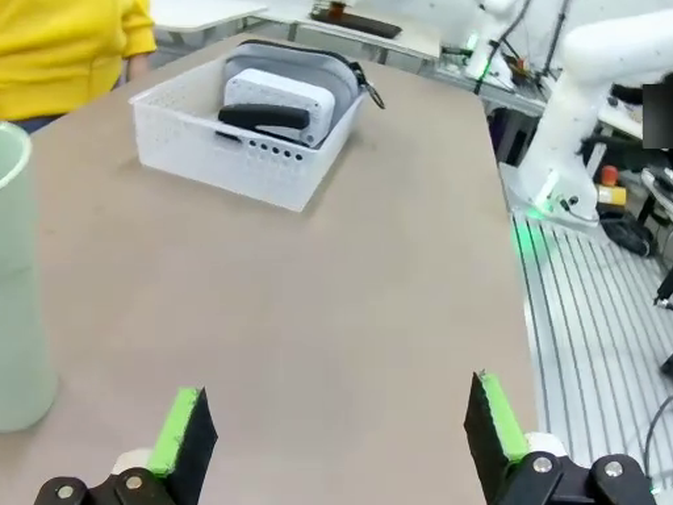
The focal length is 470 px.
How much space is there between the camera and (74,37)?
571 mm

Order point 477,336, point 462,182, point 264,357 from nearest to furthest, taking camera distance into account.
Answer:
point 264,357 → point 477,336 → point 462,182

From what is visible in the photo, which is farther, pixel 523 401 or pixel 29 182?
pixel 523 401

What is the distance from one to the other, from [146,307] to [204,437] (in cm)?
23.6

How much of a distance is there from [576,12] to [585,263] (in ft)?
10.327

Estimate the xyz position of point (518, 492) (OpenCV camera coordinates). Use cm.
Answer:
(3.8, 4.9, 8.4)

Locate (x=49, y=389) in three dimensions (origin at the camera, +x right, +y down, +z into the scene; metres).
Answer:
(-0.174, 0.083, 0.243)

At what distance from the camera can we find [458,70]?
199.0 cm

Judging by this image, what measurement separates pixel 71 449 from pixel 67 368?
6.1 centimetres

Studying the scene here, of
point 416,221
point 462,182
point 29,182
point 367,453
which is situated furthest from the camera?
point 462,182

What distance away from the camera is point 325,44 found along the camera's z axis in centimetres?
275.1

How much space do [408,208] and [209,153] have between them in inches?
8.93

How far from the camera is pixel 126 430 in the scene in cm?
25.2

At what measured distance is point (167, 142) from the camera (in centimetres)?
46.3

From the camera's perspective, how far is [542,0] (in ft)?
9.325

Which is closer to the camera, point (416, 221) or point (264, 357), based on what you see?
point (264, 357)

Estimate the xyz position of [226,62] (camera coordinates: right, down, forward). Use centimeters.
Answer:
(-14.8, -26.3, 60.6)

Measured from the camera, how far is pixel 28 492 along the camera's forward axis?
20.1 cm

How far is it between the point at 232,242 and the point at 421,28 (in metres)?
2.420

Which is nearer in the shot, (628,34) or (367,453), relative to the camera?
(367,453)

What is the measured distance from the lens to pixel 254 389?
0.299 meters

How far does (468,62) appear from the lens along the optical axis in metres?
2.005

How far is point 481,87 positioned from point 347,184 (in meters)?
1.631
